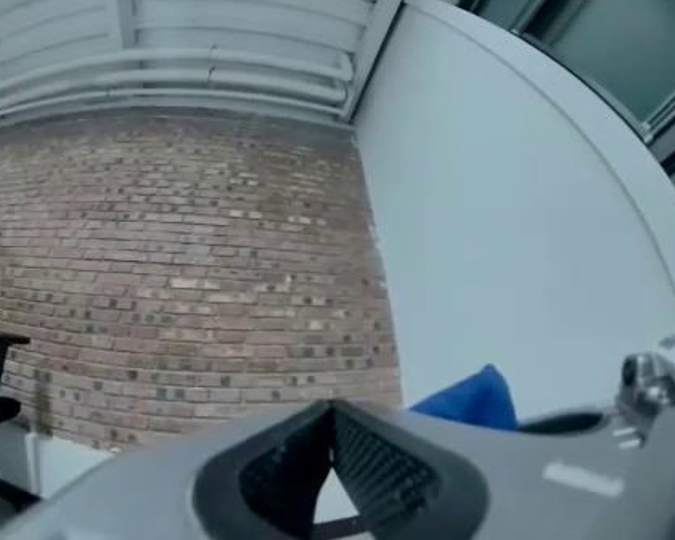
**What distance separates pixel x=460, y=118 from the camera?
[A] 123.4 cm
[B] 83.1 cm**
B

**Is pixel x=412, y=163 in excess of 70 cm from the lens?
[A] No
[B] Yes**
B

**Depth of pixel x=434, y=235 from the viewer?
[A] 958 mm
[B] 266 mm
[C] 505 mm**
A

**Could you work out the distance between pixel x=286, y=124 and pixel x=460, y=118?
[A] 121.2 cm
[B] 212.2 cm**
A

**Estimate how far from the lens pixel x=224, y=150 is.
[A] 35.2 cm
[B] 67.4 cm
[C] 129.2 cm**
C

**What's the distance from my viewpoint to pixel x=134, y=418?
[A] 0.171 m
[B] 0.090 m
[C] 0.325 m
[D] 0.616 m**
D

